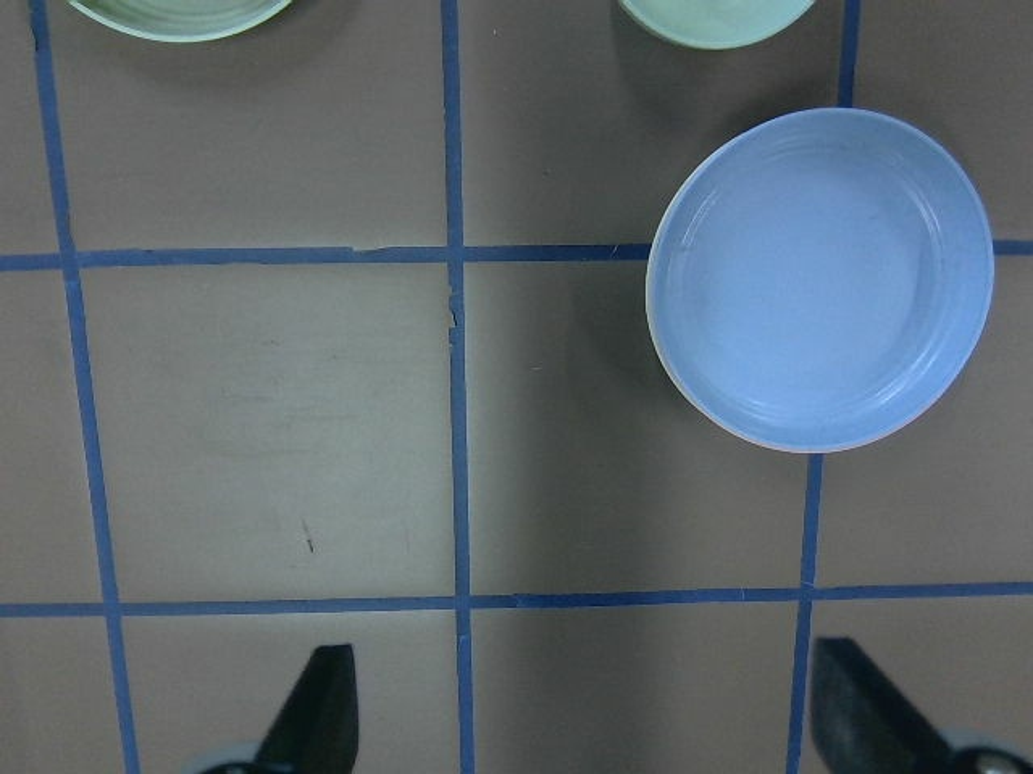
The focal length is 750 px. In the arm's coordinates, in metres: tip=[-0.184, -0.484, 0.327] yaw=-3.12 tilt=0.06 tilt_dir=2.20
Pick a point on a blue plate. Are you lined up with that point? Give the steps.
Blue plate: at (819, 278)
Where the gripper would land: (526, 396)
Offset right in the picture ≈ 0.188 m
Offset up in the picture ≈ 0.074 m
Picture right, in the arm's axes = (cos(yaw), sin(yaw)) = (cos(-3.12), sin(-3.12)) = (-1.000, -0.022)
Picture up, in the arm's axes = (-sin(yaw), cos(yaw)) = (0.022, -1.000)
Move = offset right × picture right + offset up × picture up = 0.188 × (-1.000, -0.022) + 0.074 × (0.022, -1.000) = (-0.186, -0.078) m
New position = tip + move = (-0.184, -0.484) + (-0.186, -0.078) = (-0.370, -0.562) m
Length of the move = √((-0.186)² + (-0.078)²) = 0.202 m
Lined up (within 0.02 m)? 0.202 ≥ 0.02, so no
